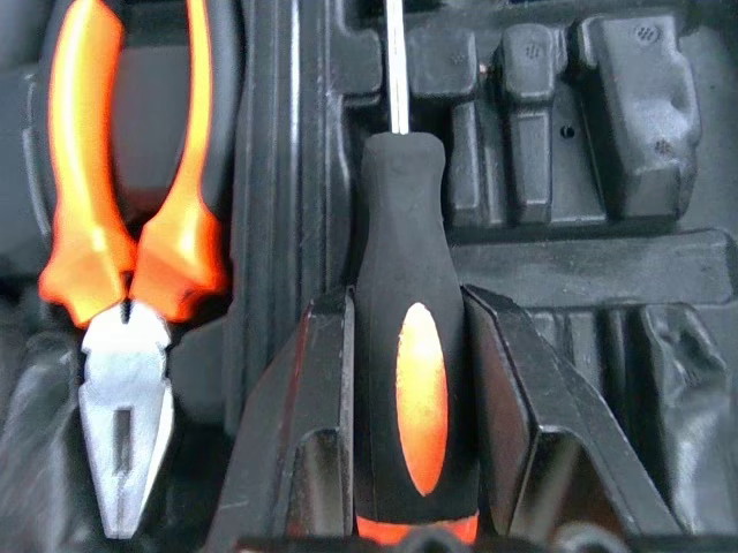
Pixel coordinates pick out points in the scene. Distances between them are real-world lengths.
Point <466, 399> and point <348, 300>: distance?
2.7 cm
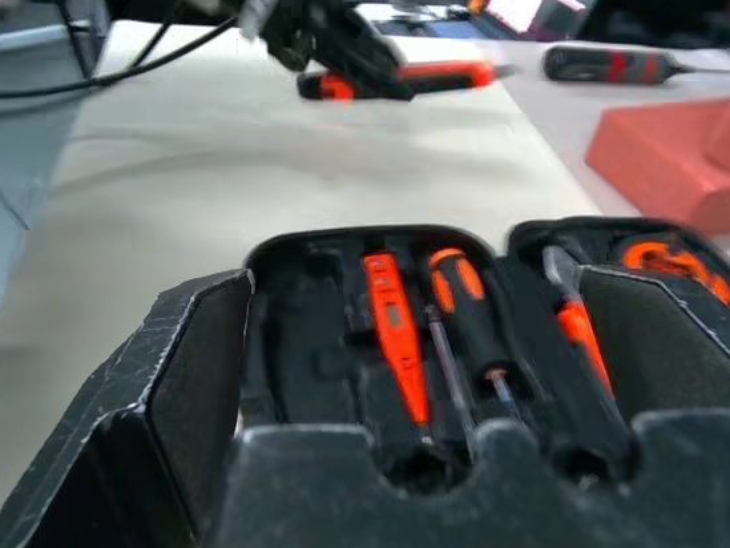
Point <646, 65> and point <282, 385>: distance?
53.5 cm
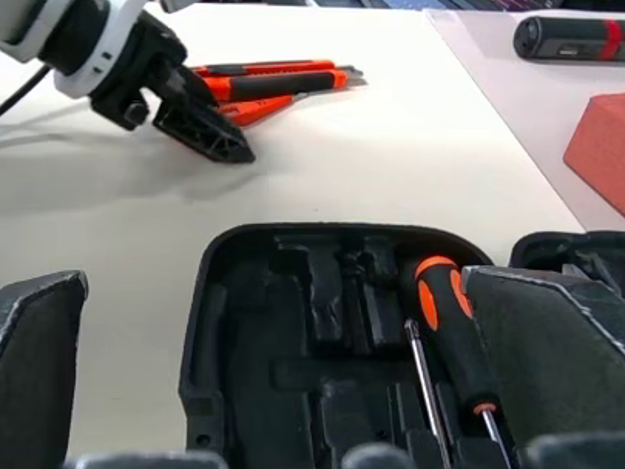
Point <510, 392> and point <281, 67>: distance?
39.1 cm
